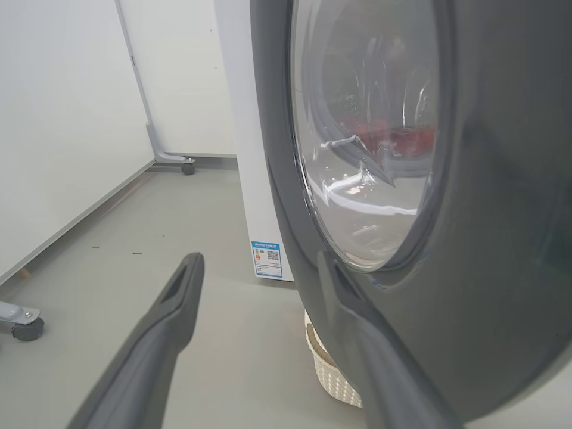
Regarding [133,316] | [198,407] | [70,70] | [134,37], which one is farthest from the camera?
[134,37]

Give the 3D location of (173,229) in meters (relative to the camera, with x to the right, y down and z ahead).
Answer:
(-0.377, 0.051, 0.939)

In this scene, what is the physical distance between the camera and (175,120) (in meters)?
1.198

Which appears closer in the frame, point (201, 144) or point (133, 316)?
point (133, 316)

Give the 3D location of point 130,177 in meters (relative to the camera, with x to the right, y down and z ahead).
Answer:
(-0.641, -0.153, 1.144)

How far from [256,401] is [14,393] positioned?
0.476m

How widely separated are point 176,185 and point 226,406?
0.955 meters

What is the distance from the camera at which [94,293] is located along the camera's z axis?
696mm

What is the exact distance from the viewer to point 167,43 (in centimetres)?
103.4

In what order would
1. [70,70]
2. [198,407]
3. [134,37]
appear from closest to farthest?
1. [198,407]
2. [70,70]
3. [134,37]

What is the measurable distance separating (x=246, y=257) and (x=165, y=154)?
762mm

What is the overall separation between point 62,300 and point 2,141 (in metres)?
0.431

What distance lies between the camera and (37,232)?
75.0 cm

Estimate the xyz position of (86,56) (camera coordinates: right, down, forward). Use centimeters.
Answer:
(-64.6, -51.5, 88.4)

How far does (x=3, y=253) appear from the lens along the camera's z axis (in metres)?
0.656

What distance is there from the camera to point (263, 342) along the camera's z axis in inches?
22.62

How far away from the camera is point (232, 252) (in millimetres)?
824

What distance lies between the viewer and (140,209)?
41.78 inches

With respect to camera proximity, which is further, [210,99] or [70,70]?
[210,99]

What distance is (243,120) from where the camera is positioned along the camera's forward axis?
484 mm

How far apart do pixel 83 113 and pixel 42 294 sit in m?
0.580

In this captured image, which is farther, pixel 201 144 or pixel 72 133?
pixel 201 144

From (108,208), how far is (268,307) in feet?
2.705
